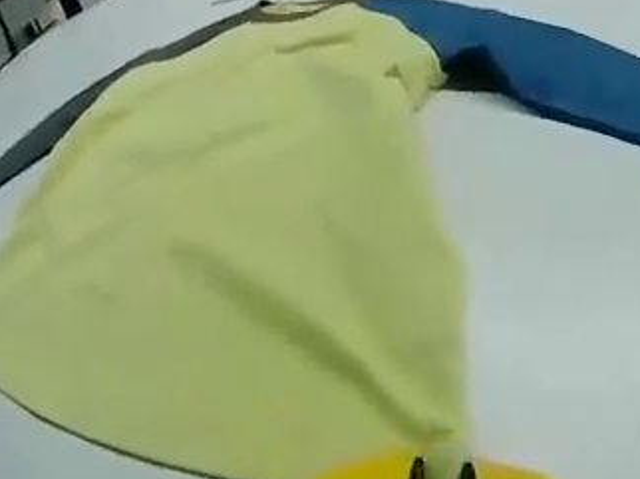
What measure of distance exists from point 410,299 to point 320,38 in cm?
21.7

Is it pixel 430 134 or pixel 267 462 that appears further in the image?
pixel 430 134

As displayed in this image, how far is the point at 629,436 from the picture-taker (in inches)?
3.75

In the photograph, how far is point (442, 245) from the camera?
0.153 metres

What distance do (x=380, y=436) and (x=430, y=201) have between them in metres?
0.095

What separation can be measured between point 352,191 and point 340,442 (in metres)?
0.104

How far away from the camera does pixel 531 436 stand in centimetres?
10.8

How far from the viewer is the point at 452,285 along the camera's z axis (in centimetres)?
14.3

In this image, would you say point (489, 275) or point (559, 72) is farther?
point (559, 72)

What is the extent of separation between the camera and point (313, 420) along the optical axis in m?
0.128

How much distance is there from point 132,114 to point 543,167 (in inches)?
11.71

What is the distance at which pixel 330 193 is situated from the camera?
18.5cm

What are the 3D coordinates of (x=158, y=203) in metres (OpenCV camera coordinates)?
(-0.092, -0.020, 0.223)

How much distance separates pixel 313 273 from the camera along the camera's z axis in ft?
0.528

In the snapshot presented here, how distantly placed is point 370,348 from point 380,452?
35mm

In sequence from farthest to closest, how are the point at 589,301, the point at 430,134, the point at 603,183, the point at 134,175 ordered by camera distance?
the point at 134,175, the point at 430,134, the point at 603,183, the point at 589,301

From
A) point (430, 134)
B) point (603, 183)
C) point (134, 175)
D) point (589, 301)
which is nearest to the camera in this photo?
point (589, 301)

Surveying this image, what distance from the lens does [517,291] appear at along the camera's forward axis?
0.452ft

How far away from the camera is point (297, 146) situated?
0.703 feet

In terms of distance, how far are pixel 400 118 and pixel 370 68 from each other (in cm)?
5.3

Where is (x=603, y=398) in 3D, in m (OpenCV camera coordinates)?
(0.089, 0.052, 0.105)

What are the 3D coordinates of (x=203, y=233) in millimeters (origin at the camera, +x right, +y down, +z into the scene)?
(-55, -3, 191)
